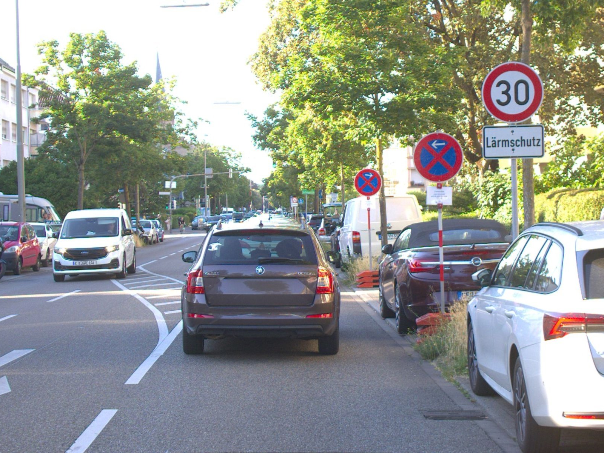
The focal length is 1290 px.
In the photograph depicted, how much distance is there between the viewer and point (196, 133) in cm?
6858

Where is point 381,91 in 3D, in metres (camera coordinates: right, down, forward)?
(1.73, -2.91, 28.02)

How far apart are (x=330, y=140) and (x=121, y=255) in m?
15.9

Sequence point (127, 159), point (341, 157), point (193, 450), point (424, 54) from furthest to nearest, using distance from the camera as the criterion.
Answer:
point (127, 159)
point (341, 157)
point (424, 54)
point (193, 450)

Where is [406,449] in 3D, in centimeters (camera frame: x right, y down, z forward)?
(70, 147, 865)

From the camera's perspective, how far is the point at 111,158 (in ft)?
186

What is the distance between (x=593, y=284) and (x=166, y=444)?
3.09m

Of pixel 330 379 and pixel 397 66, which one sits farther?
pixel 397 66

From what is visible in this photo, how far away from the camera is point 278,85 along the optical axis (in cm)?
3508

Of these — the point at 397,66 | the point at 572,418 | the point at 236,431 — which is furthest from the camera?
the point at 397,66

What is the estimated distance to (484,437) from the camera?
920 cm

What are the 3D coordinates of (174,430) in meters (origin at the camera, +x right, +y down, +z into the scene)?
(-0.92, 1.47, 9.36)

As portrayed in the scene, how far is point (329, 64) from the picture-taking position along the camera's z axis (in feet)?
111

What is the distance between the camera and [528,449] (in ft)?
26.4

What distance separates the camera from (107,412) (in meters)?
10.2

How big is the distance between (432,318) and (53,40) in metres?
39.5

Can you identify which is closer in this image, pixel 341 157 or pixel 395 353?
pixel 395 353

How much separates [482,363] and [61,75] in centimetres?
4422

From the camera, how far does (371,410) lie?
34.1 feet

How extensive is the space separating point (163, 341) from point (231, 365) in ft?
9.31

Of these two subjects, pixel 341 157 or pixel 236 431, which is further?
pixel 341 157

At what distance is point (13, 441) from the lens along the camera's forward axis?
8.87 meters

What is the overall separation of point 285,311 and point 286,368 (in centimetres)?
59
